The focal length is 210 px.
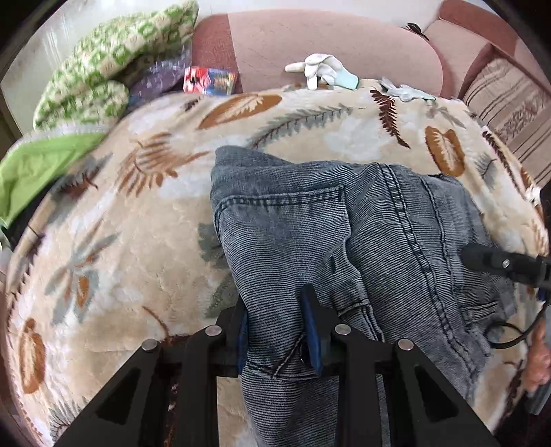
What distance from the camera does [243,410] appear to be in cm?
11.1

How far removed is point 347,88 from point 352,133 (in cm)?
20.8

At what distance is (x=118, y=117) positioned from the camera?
0.291m

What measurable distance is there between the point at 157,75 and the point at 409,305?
591 mm

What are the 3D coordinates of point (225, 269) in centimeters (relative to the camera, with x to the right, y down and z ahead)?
(-4.1, 2.7, 17.1)

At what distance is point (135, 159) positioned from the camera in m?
0.255

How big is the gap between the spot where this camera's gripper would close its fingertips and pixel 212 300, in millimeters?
57

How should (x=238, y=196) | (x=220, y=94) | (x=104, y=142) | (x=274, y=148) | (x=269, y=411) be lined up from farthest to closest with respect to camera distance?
(x=220, y=94)
(x=104, y=142)
(x=274, y=148)
(x=238, y=196)
(x=269, y=411)

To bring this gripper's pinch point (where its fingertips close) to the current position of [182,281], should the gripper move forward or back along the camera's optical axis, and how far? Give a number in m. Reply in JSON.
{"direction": "forward", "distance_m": 0.034}

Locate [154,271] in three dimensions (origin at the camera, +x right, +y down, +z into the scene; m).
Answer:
(-0.110, 0.032, 0.169)

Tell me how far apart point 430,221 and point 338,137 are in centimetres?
18.3

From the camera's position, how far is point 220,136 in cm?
27.2

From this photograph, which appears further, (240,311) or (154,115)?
(154,115)

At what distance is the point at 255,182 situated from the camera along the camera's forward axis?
149 mm

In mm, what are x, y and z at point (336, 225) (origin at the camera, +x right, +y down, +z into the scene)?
(41, -8, 137)

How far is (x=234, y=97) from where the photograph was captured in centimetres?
35.7

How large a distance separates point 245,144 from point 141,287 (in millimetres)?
211

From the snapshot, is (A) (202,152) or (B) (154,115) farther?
(B) (154,115)

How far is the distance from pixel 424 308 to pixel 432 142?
32.4 cm

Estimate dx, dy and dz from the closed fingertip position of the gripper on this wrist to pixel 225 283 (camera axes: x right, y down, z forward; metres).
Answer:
(-0.039, 0.003, 0.034)

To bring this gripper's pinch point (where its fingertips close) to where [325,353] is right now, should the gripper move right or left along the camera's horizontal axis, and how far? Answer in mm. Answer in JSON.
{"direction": "right", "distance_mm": 20}

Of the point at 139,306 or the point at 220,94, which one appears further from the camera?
the point at 220,94

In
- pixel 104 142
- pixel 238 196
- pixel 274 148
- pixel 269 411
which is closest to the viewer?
pixel 269 411

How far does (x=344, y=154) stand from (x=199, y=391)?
26.8cm

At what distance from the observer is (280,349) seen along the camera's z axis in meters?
0.094

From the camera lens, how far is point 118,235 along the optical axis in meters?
0.190

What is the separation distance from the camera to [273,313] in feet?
0.334
